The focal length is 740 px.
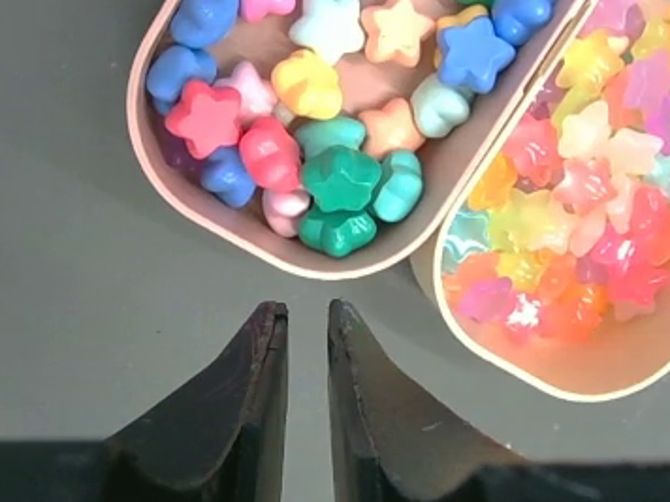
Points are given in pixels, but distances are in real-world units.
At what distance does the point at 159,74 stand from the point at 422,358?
0.147 meters

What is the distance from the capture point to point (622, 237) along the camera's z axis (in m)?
0.263

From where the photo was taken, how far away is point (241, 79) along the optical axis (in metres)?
0.222

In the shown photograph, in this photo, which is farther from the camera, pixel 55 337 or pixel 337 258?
pixel 55 337

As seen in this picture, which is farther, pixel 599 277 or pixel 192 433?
pixel 599 277

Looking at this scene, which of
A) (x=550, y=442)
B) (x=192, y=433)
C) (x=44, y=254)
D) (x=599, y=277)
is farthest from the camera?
(x=550, y=442)

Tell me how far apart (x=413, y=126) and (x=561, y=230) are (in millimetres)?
67

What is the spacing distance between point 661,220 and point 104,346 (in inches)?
7.97

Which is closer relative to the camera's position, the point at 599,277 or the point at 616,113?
the point at 616,113

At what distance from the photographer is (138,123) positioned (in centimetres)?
20.3

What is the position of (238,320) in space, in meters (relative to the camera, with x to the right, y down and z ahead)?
(-0.036, 0.025, 0.269)

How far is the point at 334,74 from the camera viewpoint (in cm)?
22.7

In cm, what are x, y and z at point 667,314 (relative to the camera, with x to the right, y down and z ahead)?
(11.7, 2.2, 26.5)

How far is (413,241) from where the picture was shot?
0.741 ft

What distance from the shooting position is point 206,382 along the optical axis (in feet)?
0.329

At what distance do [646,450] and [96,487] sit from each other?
1.074ft

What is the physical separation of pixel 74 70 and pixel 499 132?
13.6 centimetres

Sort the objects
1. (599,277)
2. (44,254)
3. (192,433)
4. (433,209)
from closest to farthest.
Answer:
1. (192,433)
2. (433,209)
3. (44,254)
4. (599,277)

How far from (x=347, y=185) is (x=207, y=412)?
0.465ft

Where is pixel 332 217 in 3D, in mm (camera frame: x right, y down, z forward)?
(-1, -11, 229)

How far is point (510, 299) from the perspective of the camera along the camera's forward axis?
0.882 ft

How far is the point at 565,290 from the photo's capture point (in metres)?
0.272

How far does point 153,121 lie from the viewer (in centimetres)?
21.9
